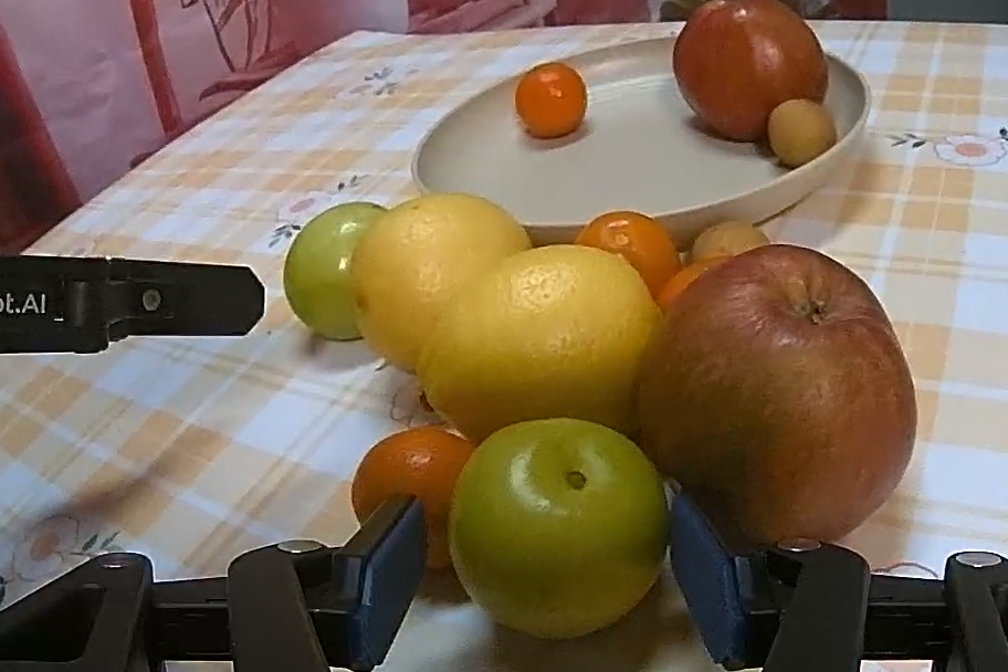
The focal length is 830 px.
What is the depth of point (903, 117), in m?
0.345
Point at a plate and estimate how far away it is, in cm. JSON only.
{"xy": [642, 153], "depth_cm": 35.8}
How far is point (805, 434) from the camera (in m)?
0.150
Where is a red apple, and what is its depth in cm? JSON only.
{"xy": [778, 392], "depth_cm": 15.3}
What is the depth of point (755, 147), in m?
0.339
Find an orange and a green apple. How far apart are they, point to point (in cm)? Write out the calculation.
Orange: at (416, 462), depth ≈ 19.1 cm
Green apple: at (557, 507), depth ≈ 13.3 cm
Gap across the image ≈ 3.3 cm
Depth gap = 19.1 − 13.3 = 5.8 cm
Total distance = √(gap across the image² + depth gap²) = √(3.3² + 5.8²) = 6.7 cm
